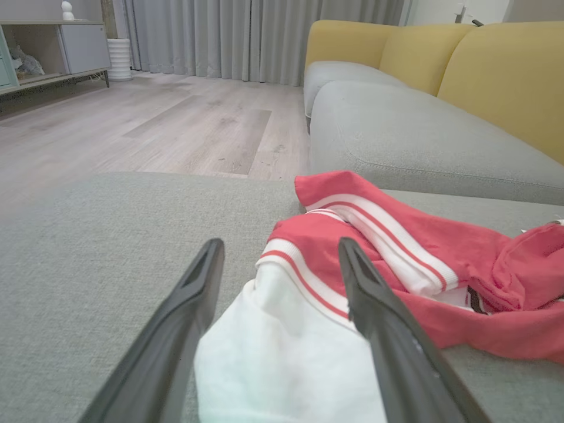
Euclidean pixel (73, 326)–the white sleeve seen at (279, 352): 13 centimetres.
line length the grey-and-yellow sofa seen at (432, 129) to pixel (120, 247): 73 centimetres.
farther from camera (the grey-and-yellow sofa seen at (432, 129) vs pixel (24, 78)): Pixel (24, 78).
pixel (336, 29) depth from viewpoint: 253 centimetres.
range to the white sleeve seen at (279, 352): 14 centimetres.
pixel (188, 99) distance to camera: 236 centimetres.
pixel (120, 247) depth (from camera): 24 centimetres.
